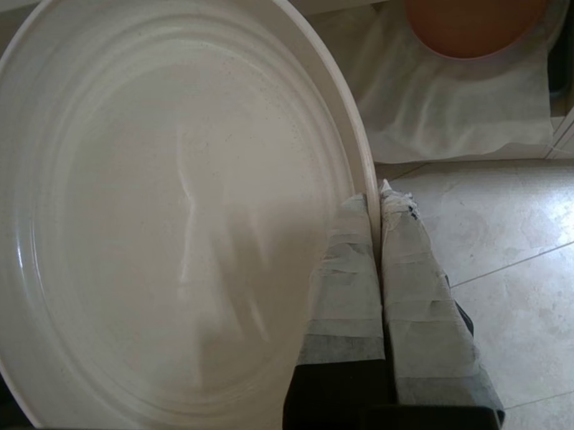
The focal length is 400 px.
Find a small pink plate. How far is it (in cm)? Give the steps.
Position in the image: (470, 22)
Endpoints: (411, 29), (530, 29)
Apparent size = 530 − 411 = 119 px
Physical size ≈ 16.1 cm
Depth = focal length × physical size ÷ apparent size = 400 × 16.1 ÷ 119 = 54.1 cm
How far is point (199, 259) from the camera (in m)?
0.18
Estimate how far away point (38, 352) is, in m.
0.17
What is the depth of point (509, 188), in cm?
99.9
